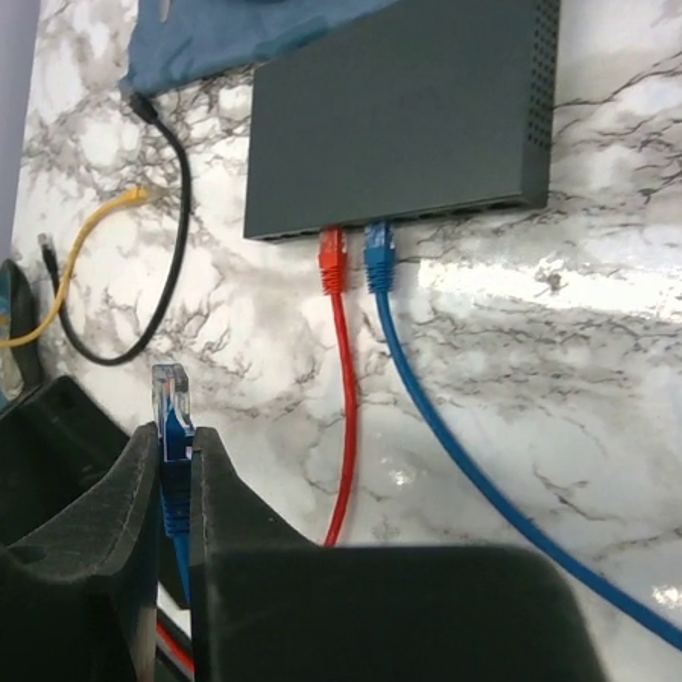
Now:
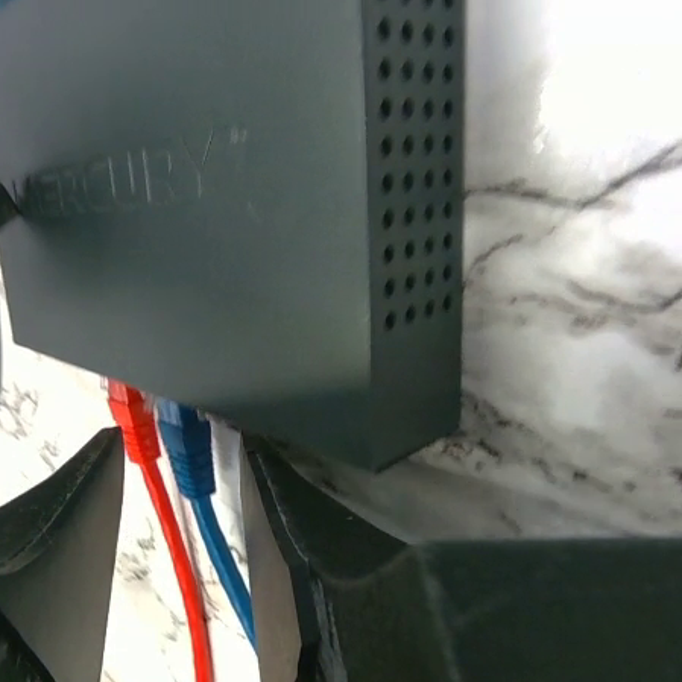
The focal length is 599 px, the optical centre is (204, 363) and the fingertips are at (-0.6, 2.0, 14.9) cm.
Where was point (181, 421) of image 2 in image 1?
[384, 241]
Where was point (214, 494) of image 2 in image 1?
[392, 291]
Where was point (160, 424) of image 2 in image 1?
[368, 248]
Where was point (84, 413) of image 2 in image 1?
[264, 302]
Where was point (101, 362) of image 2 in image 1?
[332, 214]
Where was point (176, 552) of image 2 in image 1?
[345, 357]
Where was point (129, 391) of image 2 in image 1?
[340, 237]
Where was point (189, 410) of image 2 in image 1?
[389, 232]
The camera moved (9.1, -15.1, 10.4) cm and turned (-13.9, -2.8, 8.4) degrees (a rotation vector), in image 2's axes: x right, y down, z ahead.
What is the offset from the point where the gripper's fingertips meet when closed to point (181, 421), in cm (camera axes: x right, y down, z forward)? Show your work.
Match in image 1: (384, 241)
Lens distortion: small
Without the rotation = (384, 241) rotated by (13.9, 2.8, -8.4) degrees = (401, 44)
Shift in y = 44 - 421 = -377 px
Pixels from centre = 44 - 363 = -319 px
Depth = (focal length · move down - pixels from centre · move ahead) / shift = (599 · (-15.1) - (-319) · 10.4) / (-377) = (-9044.9 - (-3317.6)) / (-377) = -5727.3 / (-377) = 15.2 cm
Right of the camera = (x - centre x) · depth / focal length = (181 - 204) · 15.2 / 599 = -0.6 cm
Down from the camera = (y - centre y) · depth / focal length = (421 - 363) · 15.2 / 599 = 1.5 cm
From the fingertips = (right, down, depth) - fingertips = (-0.6, 1.5, 15.2) - (-0.6, 2.0, 14.9) = (0.0, -0.5, 0.3) cm
Between the fingers? maybe
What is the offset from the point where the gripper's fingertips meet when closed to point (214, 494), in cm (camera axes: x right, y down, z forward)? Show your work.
Match in image 1: (392, 291)
Lens distortion: small
Without the rotation = (392, 291) rotated by (13.9, 2.8, -8.4) degrees = (414, 102)
Shift in y = 102 - 494 = -392 px
Pixels from centre = 102 - 363 = -261 px
Depth = (focal length · move down - pixels from centre · move ahead) / shift = (599 · (-15.1) - (-261) · 10.4) / (-392) = (-9044.9 - (-2714.4)) / (-392) = -6330.5 / (-392) = 16.1 cm
Right of the camera = (x - centre x) · depth / focal length = (214 - 204) · 16.1 / 599 = 0.3 cm
Down from the camera = (y - centre y) · depth / focal length = (494 - 363) · 16.1 / 599 = 3.5 cm
From the fingertips = (right, down, depth) - fingertips = (0.3, 3.5, 16.1) - (-0.6, 2.0, 14.9) = (0.9, 1.5, 1.2) cm
Between the fingers? no
